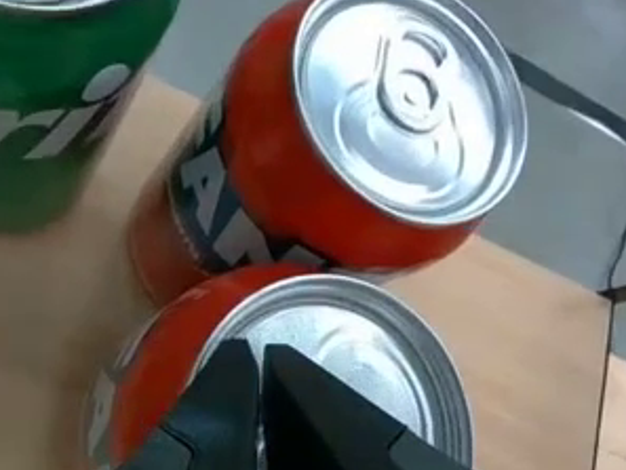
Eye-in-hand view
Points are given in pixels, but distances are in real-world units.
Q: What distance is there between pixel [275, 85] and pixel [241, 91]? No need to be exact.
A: 9 mm
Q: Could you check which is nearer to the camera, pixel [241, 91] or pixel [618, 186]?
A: Pixel [241, 91]
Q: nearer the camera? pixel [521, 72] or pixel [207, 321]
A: Pixel [207, 321]
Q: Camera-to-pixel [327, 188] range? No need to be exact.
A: 132 mm
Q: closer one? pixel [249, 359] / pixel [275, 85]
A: Pixel [249, 359]
